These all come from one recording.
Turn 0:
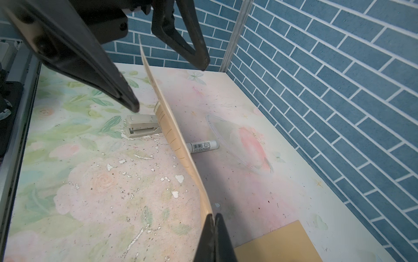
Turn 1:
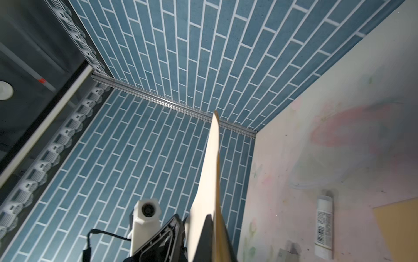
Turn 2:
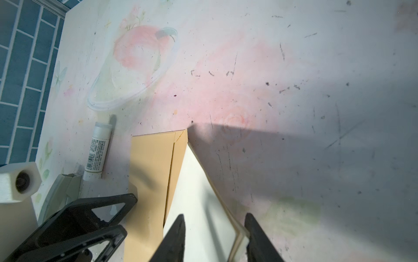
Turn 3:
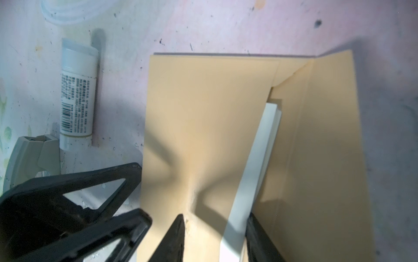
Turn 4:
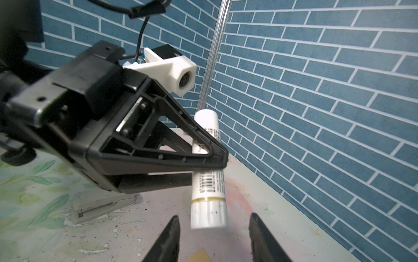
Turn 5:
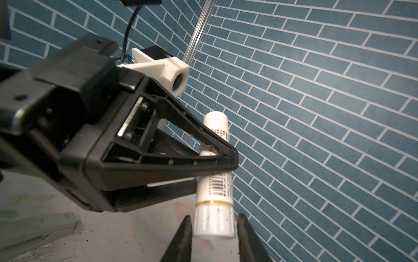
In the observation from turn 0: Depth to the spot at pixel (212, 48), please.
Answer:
The z-distance from the camera to the spot at pixel (212, 48) is 752 mm.
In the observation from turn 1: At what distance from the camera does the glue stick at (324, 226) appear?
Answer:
Measured from the camera, the glue stick at (324, 226) is 263 mm away.
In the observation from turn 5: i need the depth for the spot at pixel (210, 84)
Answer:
The spot at pixel (210, 84) sits 706 mm from the camera.
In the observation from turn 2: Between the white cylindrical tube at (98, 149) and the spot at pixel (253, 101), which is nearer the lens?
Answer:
Of the spot at pixel (253, 101) and the white cylindrical tube at (98, 149), nearest the camera position is the spot at pixel (253, 101).
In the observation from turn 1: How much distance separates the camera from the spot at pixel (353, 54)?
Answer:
Along the camera's viewing axis, the spot at pixel (353, 54) is 344 mm out.
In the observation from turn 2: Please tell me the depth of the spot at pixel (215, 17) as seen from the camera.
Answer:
From the lens, the spot at pixel (215, 17) is about 189 mm away.
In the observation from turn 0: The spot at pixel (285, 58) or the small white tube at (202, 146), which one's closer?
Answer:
The nearer to the camera, of the small white tube at (202, 146) and the spot at pixel (285, 58), is the small white tube at (202, 146).
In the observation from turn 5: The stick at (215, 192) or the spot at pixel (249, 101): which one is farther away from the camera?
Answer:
In terms of distance to the camera, between the stick at (215, 192) and the spot at pixel (249, 101) the larger belongs to the spot at pixel (249, 101).
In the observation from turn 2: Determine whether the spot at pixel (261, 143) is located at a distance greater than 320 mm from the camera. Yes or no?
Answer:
No
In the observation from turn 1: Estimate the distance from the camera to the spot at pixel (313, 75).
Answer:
The estimated depth of the spot at pixel (313, 75) from the camera is 470 mm.
